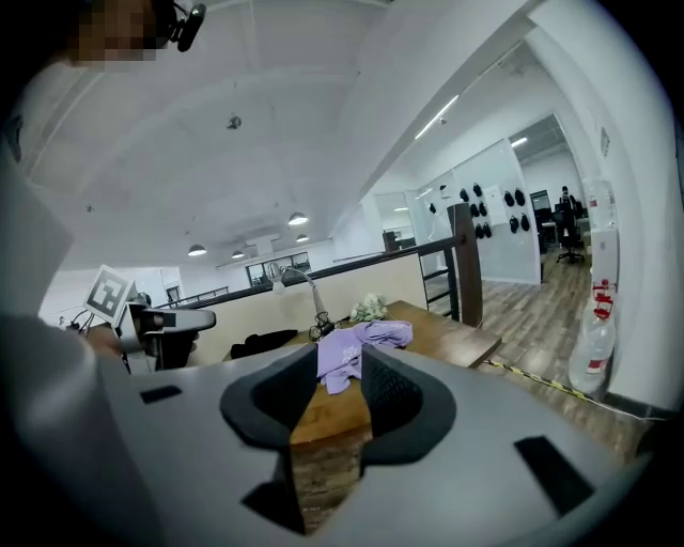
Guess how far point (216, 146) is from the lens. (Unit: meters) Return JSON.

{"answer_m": 1.99}

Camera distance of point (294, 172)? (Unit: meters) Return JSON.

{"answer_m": 3.50}

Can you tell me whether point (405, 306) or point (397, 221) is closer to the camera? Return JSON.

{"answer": "point (405, 306)"}

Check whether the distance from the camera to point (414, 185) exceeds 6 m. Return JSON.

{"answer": false}

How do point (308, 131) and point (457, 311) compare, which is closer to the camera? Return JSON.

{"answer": "point (457, 311)"}

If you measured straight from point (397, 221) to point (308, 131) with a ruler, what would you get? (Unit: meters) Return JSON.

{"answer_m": 2.81}

